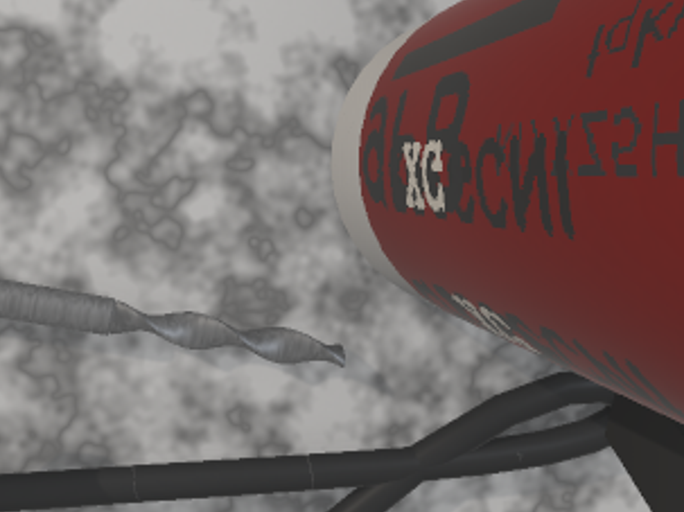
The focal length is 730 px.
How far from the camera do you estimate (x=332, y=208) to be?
11.1 centimetres

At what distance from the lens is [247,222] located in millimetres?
108

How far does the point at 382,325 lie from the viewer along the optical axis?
0.115m

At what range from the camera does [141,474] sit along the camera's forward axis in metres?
0.104

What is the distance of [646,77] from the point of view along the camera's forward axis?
0.042 m

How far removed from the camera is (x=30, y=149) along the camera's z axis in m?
0.098

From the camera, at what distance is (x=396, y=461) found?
113 millimetres

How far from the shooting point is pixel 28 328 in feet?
0.332

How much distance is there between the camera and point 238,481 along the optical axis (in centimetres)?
10.6
